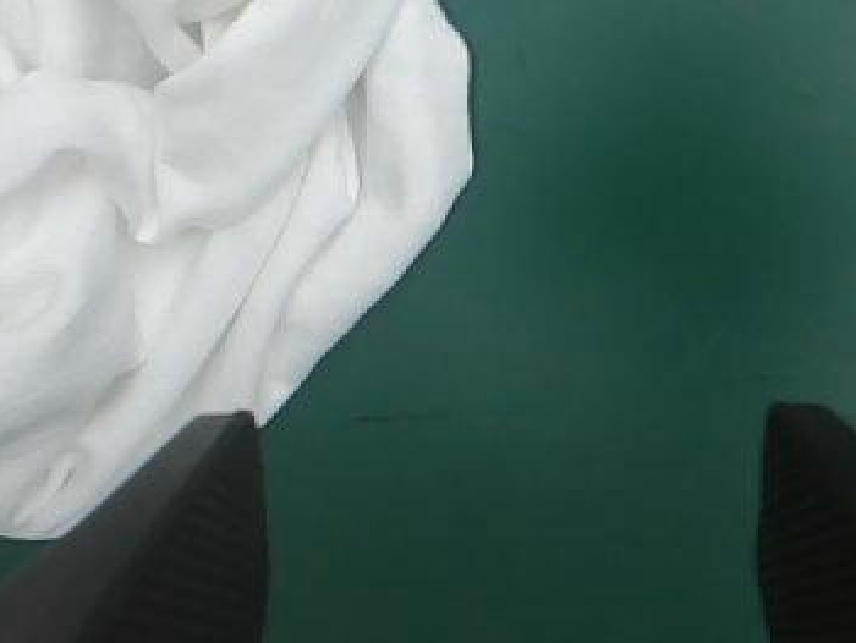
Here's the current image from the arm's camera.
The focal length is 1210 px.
Distance of the T-shirt @ (74,89) from the gripper fingertips? Answer in centimeters. No need to be exact. 13
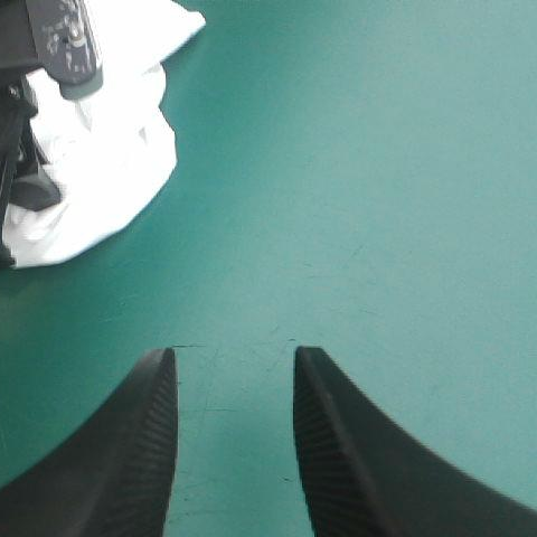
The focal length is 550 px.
Distance of the T-shirt @ (119,147) from the gripper fingertips? Answer in centimeters. No need to be exact. 31
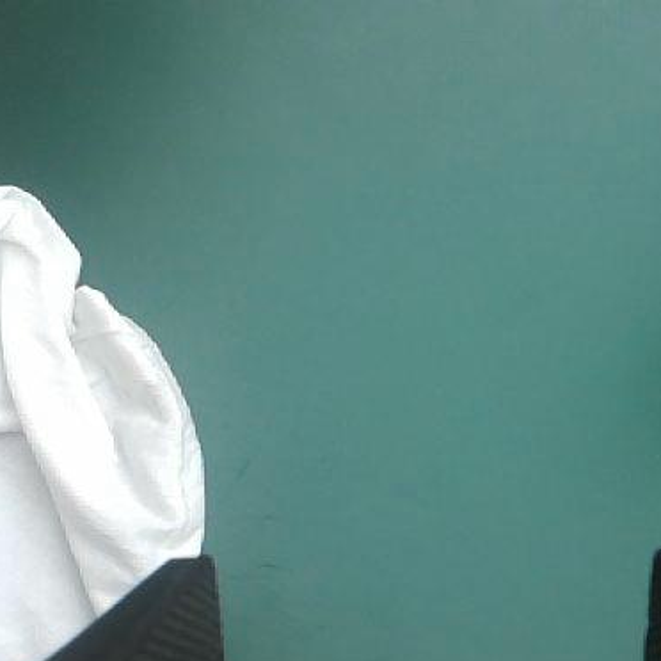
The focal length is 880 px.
Distance of the T-shirt @ (11,409) from the gripper fingertips? Answer in centimeters. No need to be exact. 30
